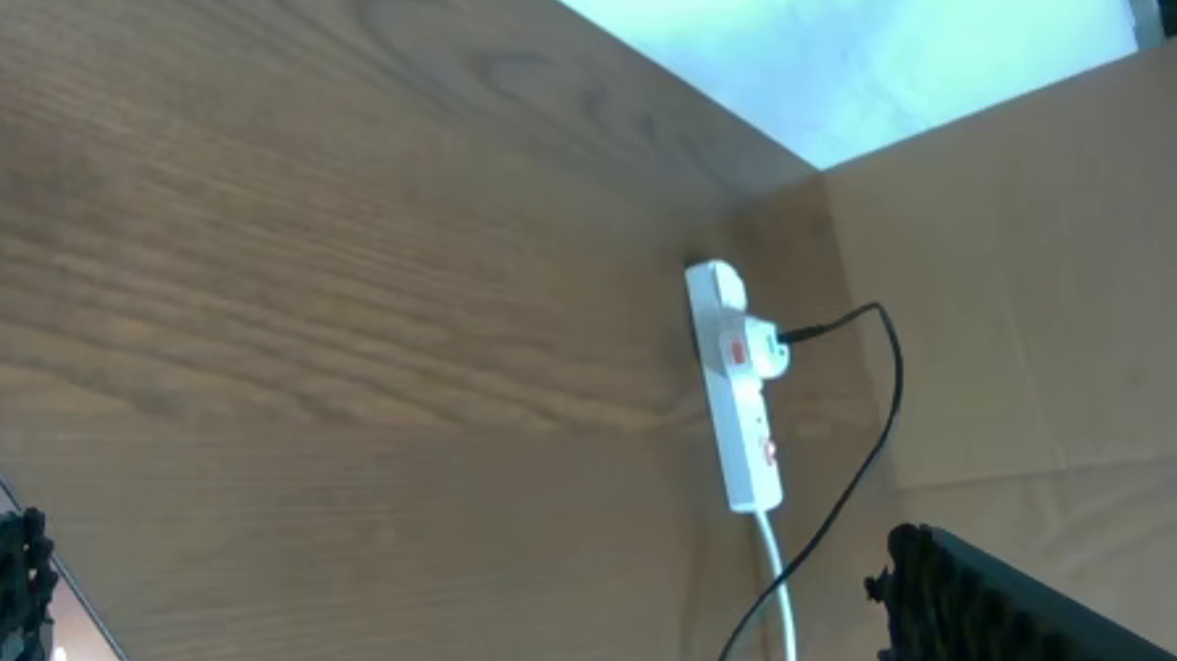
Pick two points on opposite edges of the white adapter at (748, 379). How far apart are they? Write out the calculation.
True size ≈ 20.4 cm
Opposite edges: (727, 264), (773, 507)
Size in the image = sqrt((773 - 727)^2 + (507 - 264)^2) = 247 px
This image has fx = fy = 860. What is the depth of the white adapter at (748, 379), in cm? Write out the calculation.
Distance from the camera = focal length * true size / size in the image = 860 * 20.4 / 247 = 71.0 cm
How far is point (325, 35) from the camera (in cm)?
48.2
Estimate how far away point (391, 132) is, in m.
0.502
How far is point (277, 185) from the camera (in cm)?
42.5
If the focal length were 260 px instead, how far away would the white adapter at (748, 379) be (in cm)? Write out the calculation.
Distance from the camera = focal length * true size / size in the image = 260 * 20.4 / 247 = 21.5 cm
